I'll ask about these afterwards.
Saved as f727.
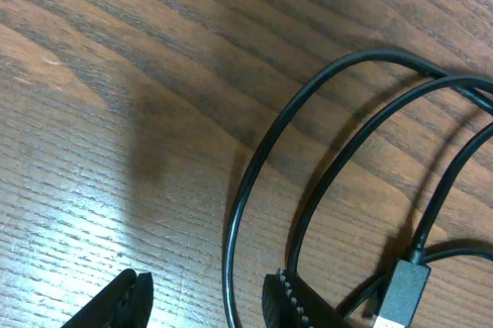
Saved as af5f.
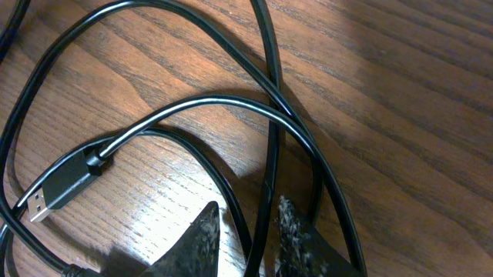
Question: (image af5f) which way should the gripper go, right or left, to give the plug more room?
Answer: right

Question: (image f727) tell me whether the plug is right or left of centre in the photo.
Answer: right

